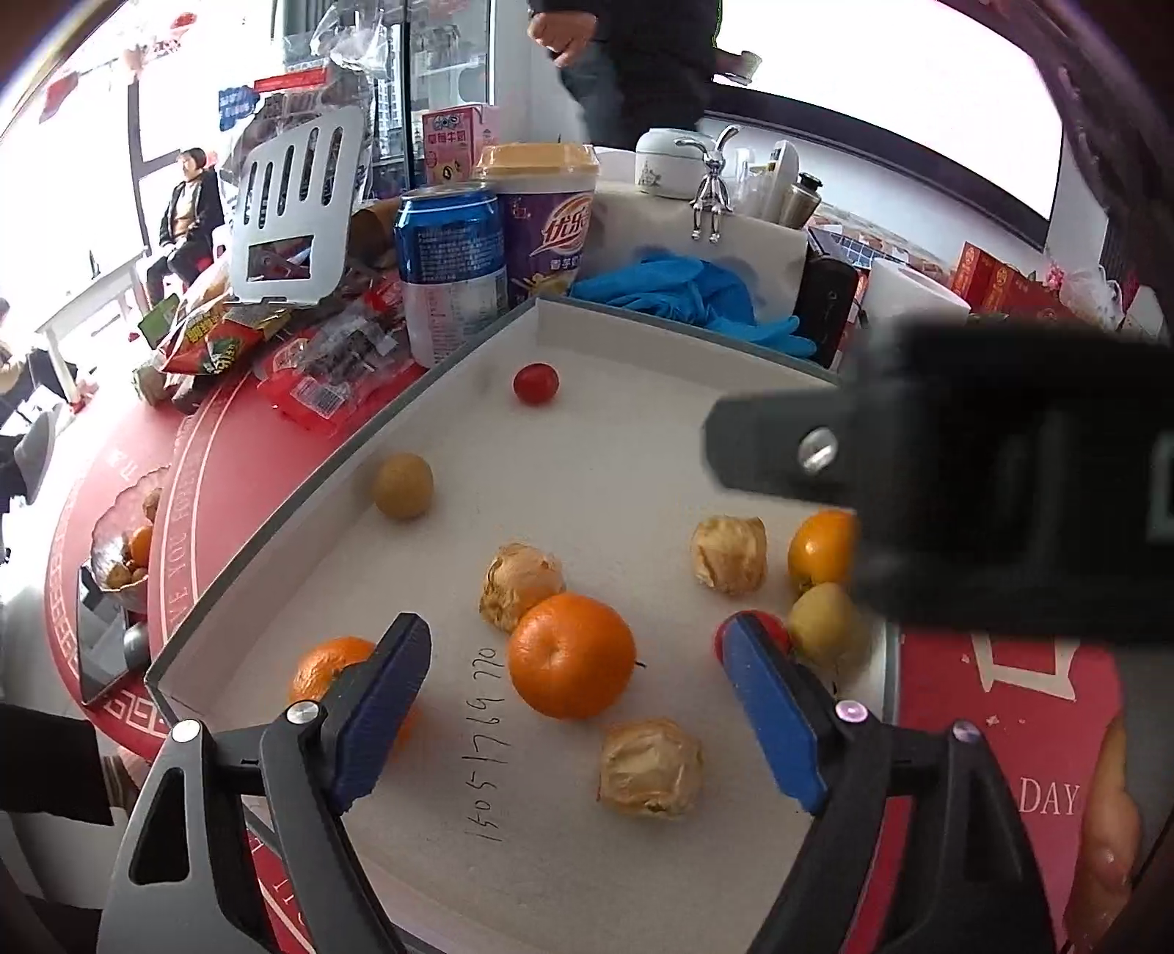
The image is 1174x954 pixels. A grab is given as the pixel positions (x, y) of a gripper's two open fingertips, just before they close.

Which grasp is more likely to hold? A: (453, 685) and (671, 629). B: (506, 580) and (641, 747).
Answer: A

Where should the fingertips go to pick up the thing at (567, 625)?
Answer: [[464, 678], [674, 666]]

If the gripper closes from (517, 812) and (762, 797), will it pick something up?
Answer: Yes

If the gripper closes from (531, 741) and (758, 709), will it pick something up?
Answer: No

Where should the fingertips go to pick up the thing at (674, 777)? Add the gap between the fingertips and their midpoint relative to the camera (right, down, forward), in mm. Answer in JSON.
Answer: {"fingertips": [[561, 828], [701, 713]], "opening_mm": 54, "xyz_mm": [17, 75, 109]}

